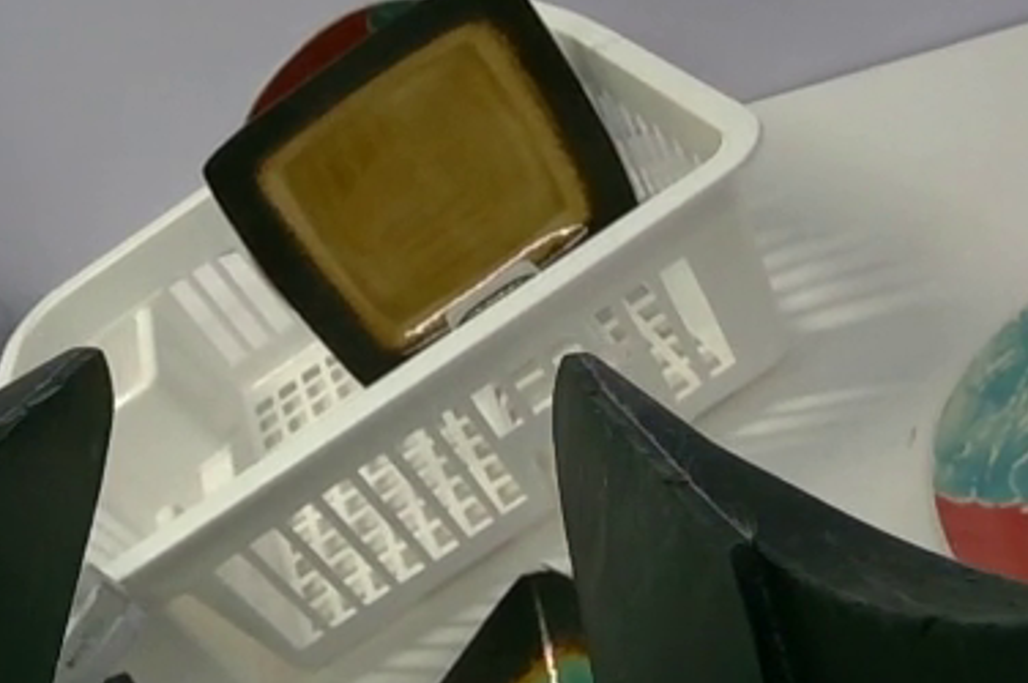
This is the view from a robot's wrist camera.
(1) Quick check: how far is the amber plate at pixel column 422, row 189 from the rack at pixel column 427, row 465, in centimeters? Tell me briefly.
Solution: approx 16 cm
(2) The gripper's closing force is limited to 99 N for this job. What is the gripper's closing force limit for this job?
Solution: 99 N
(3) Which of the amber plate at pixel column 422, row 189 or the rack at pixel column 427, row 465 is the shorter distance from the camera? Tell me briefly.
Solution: Should be the rack.
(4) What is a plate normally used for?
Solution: It is normally used for serving or holding food.
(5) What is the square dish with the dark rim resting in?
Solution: A white plastic basket
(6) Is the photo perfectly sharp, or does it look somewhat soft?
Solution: It looks somewhat soft and slightly blurry.
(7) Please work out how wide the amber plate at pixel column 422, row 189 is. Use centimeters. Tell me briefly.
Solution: 20 cm, roughly.
